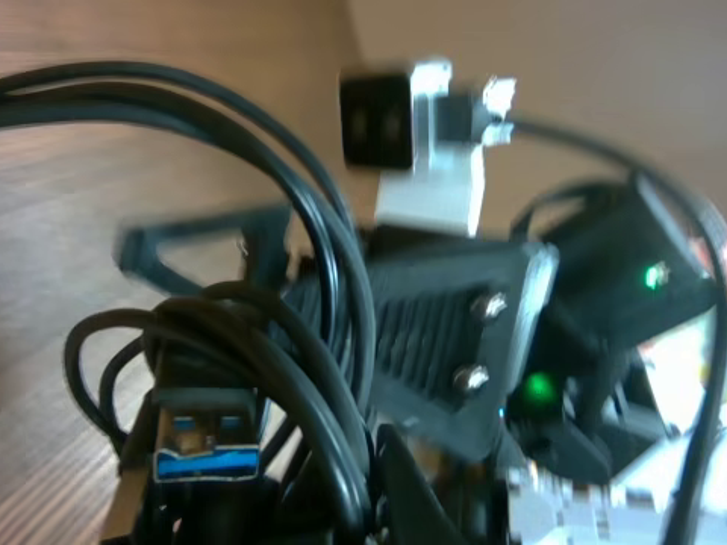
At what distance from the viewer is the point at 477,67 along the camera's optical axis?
2.372 ft

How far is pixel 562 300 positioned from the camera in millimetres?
223

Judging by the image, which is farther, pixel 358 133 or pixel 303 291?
pixel 358 133

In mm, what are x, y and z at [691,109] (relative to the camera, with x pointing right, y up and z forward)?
(455, 226, 673)

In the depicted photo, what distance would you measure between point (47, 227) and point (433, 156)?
0.194m

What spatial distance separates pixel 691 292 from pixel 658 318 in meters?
0.017

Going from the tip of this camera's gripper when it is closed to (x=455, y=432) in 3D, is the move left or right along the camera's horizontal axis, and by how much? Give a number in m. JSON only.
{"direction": "right", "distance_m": 0.027}

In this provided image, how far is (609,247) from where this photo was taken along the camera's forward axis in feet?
0.691

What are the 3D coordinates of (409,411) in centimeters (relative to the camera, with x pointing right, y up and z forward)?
(1.3, -3.8, 13.6)

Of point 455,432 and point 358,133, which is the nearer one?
point 455,432

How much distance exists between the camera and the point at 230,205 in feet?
1.272

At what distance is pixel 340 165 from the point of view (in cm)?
61.0

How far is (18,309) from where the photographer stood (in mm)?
224

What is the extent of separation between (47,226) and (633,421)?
0.315 meters

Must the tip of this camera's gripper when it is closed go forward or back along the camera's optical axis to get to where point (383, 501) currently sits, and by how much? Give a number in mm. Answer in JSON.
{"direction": "back", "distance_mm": 31}

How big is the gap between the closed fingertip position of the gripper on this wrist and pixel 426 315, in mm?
52

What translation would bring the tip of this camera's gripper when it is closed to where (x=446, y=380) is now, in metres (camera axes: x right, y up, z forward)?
(0.024, 0.003, 0.046)

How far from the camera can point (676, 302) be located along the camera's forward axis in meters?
0.207

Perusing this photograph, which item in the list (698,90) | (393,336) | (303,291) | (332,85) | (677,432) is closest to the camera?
(303,291)

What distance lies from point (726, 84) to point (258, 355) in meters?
0.803

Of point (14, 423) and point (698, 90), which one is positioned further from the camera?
point (698, 90)

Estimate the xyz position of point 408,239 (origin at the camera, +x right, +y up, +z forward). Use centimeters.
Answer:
(1.6, 1.2, 17.8)

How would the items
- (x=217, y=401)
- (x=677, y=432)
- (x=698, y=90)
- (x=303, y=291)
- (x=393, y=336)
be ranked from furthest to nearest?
(x=698, y=90) > (x=677, y=432) > (x=393, y=336) > (x=303, y=291) > (x=217, y=401)

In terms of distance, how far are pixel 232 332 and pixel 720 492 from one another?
324 millimetres

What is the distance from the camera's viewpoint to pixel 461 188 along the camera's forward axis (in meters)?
0.186

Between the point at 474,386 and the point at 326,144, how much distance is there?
1.577 ft

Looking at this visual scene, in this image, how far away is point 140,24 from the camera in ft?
1.059
